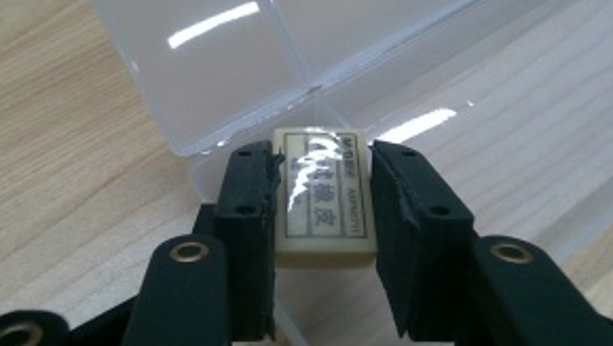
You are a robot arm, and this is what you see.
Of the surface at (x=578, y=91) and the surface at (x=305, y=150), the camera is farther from the surface at (x=578, y=91).
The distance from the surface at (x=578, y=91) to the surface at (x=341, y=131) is 10 cm.
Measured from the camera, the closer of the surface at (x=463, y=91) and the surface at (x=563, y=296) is the surface at (x=563, y=296).
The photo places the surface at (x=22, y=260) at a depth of 12 cm.
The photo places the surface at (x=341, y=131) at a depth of 11 cm.
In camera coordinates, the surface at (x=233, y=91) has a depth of 12 cm.
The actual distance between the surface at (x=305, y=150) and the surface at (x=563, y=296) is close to 6 cm.
